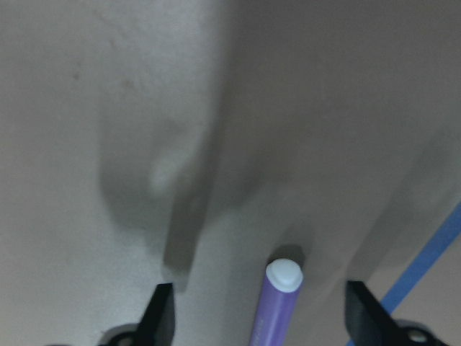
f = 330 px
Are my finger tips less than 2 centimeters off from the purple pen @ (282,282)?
Nope
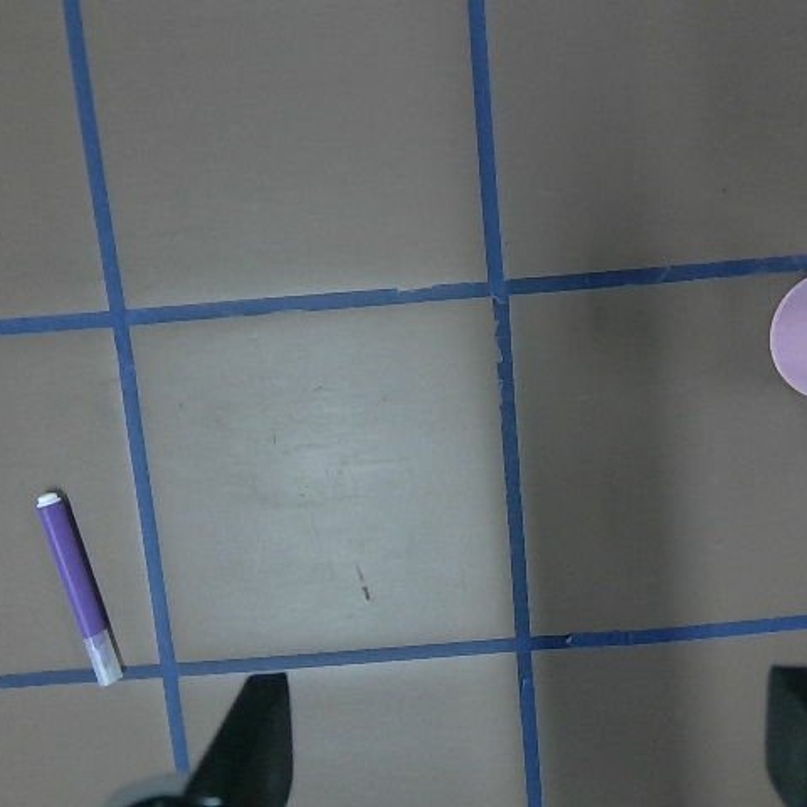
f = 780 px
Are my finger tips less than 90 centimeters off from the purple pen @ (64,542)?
Yep
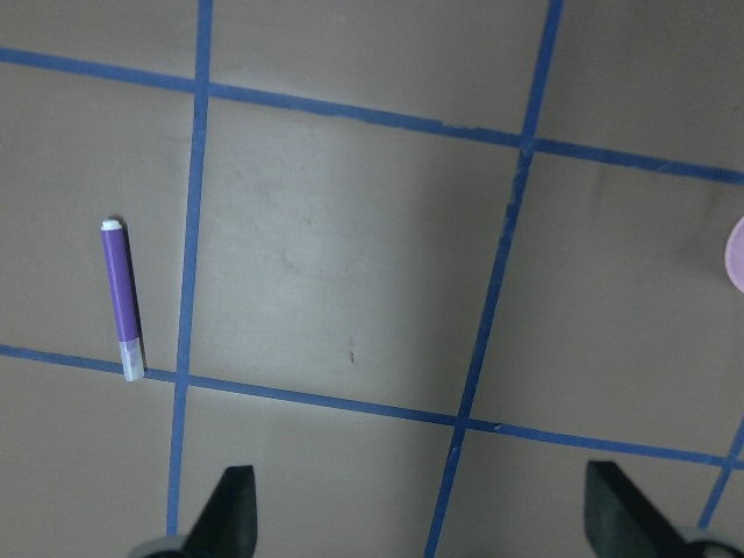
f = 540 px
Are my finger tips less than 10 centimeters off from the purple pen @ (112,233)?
Nope
